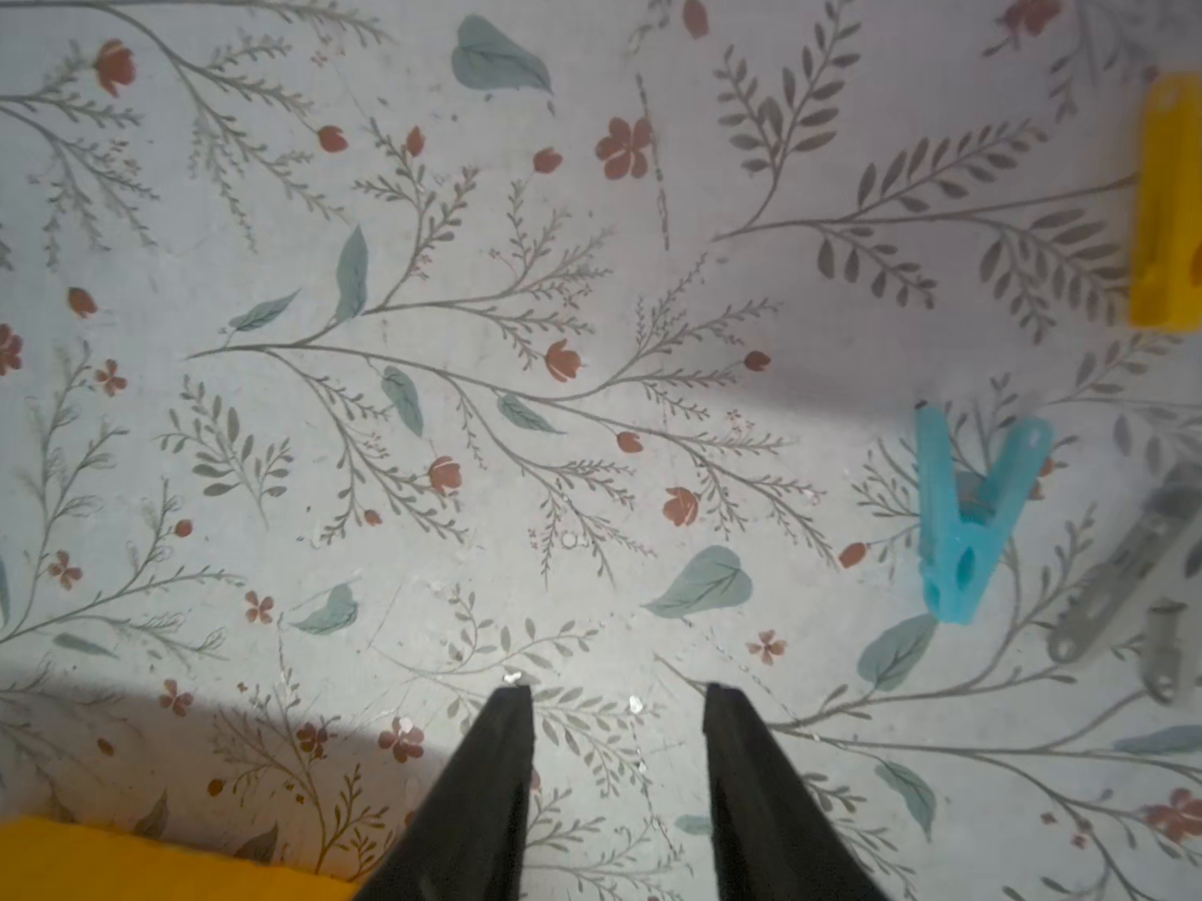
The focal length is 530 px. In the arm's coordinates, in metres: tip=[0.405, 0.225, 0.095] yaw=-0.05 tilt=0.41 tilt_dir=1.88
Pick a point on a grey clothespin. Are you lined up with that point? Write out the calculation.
Grey clothespin: pixel (1157, 582)
Where the gripper would land: (653, 571)
Offset right in the image ≈ 0.132 m
Offset up in the image ≈ 0.010 m (measured parallel to the ground, though from here the point appears below the landing spot)
Image right, in the arm's axes = (cos(yaw), sin(yaw)) = (cos(-0.05), sin(-0.05)) = (0.999, -0.050)
Image up, in the arm's axes = (-sin(yaw), cos(yaw)) = (0.050, 0.999)
Move = offset right · image right + offset up · image up = 0.132 · (0.999, -0.050) + 0.010 · (0.050, 0.999) = (0.132, 0.003) m
Target = tip + move = (0.405, 0.225) + (0.132, 0.003) = (0.537, 0.228) m
Distance to move = √(0.132² + 0.003²) = 0.132 m
Lined up (within 0.02 m)? 0.132 ≥ 0.02, so no
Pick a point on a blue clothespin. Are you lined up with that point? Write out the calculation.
Blue clothespin: pixel (964, 520)
Where the gripper would land: (653, 571)
Offset right in the image ≈ 0.086 m
Offset up in the image ≈ 0.022 m
Image right, in the arm's axes = (cos(yaw), sin(yaw)) = (cos(-0.05), sin(-0.05)) = (0.999, -0.050)
Image up, in the arm's axes = (-sin(yaw), cos(yaw)) = (0.050, 0.999)
Move = offset right · image right + offset up · image up = 0.086 · (0.999, -0.050) + 0.022 · (0.050, 0.999) = (0.087, 0.018) m
Target = tip + move = (0.405, 0.225) + (0.087, 0.018) = (0.492, 0.243) m
Distance to move = √(0.087² + 0.018²) = 0.089 m
Lined up (within 0.02 m)? 0.089 ≥ 0.02, so no
